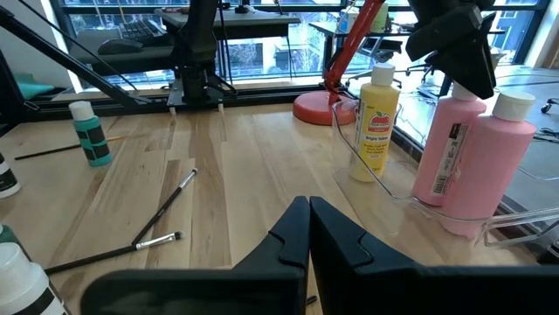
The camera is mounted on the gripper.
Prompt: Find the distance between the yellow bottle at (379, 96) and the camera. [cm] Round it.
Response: That's 35 centimeters.

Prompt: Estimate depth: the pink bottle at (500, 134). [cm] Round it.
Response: The pink bottle at (500, 134) sits about 26 centimeters away.

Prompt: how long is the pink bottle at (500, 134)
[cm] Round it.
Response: That's around 14 centimeters.

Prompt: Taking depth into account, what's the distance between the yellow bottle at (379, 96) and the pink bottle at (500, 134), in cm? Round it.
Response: I get 13 centimeters.

